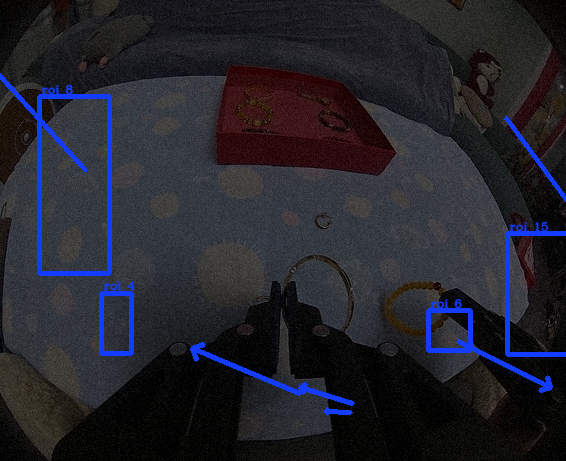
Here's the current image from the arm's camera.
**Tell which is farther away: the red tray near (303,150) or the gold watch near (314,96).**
the gold watch

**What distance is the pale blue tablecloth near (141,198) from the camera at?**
0.202 m

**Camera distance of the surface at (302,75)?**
0.353 m

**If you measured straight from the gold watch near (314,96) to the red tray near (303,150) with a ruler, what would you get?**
0.236 m

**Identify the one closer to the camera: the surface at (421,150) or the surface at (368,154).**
the surface at (368,154)

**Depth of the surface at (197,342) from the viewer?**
0.152 m

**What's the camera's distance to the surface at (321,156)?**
0.258 m

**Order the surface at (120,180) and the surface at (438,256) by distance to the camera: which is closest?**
the surface at (120,180)

